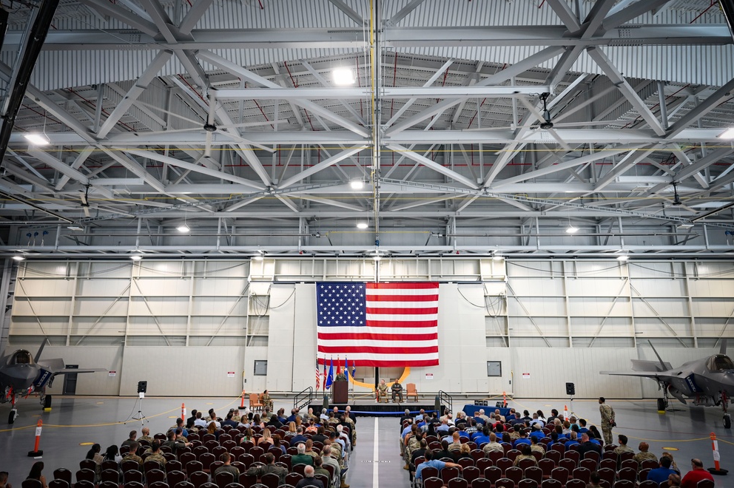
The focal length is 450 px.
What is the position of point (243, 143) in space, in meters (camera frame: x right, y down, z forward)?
(-3.52, -2.84, 12.75)

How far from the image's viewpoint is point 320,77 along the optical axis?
1121cm

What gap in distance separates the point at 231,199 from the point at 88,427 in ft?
31.6

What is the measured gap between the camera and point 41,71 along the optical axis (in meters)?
10.6

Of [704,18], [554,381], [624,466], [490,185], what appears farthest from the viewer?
[554,381]

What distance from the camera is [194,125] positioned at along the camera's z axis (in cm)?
1678

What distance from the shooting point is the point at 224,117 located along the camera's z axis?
37.6 ft

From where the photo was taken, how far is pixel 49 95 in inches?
532

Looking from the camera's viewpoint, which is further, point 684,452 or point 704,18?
point 684,452

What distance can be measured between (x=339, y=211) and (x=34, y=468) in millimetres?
16531

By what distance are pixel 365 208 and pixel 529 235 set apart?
8.42 meters

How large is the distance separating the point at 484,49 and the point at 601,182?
8.02 metres

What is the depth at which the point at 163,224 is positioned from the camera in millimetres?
26812

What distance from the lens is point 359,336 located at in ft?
79.4

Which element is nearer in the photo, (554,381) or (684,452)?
(684,452)

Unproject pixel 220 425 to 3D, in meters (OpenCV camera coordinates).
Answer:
(-4.15, 5.14, 12.71)

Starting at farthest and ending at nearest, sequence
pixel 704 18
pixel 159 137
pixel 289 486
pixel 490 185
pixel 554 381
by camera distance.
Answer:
pixel 554 381 → pixel 490 185 → pixel 159 137 → pixel 704 18 → pixel 289 486

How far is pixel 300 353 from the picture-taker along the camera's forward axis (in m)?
24.7

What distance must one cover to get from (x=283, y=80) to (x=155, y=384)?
19.1 m

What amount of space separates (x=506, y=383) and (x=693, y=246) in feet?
39.8

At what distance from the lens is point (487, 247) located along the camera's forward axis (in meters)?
23.7

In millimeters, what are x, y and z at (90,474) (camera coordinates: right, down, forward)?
(-4633, 3863, 7531)

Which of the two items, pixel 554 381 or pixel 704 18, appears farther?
pixel 554 381
